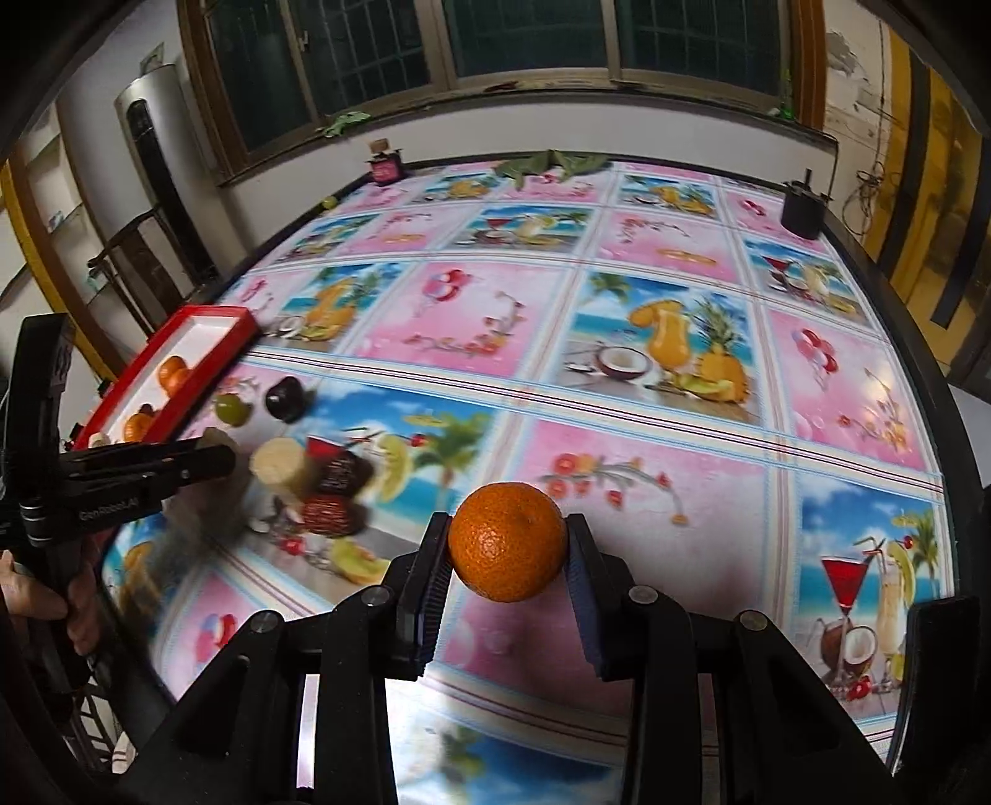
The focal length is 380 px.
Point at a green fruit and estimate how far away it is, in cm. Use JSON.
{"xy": [232, 409], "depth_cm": 22.7}
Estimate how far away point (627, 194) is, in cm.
39.4
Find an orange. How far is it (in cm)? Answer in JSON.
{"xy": [507, 537], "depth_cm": 9.5}
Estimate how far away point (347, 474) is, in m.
0.182
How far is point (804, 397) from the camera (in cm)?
18.4
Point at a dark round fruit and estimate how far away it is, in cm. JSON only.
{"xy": [287, 398], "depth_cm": 21.6}
